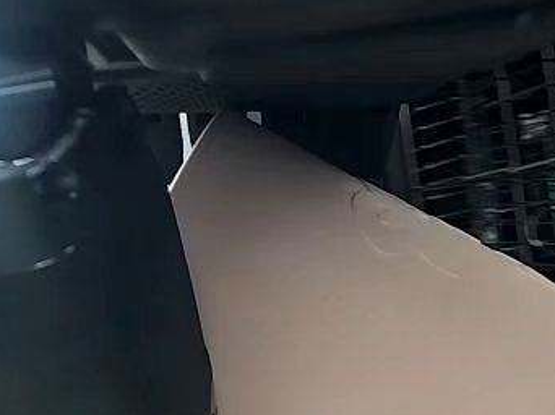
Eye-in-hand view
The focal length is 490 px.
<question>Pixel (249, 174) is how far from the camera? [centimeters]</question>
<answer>8.7 cm</answer>
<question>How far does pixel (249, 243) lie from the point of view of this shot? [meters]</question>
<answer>0.085 m</answer>
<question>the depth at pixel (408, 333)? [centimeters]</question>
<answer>8.7 cm</answer>
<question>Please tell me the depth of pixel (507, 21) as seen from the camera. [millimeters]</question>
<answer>56 mm</answer>
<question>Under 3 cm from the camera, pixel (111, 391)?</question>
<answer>Nope</answer>
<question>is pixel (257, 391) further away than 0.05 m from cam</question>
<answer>Yep</answer>
